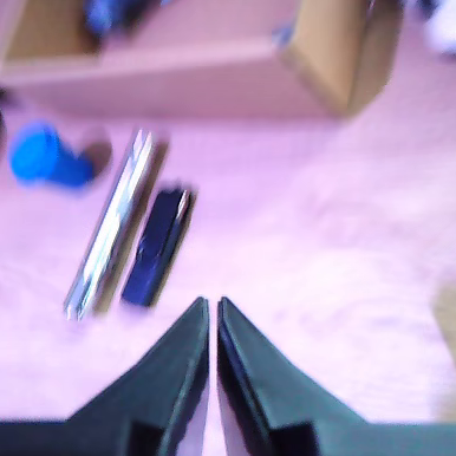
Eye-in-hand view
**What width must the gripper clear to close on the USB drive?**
about 2.0 cm

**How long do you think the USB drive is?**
about 6.6 cm

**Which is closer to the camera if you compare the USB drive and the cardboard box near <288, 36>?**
the cardboard box

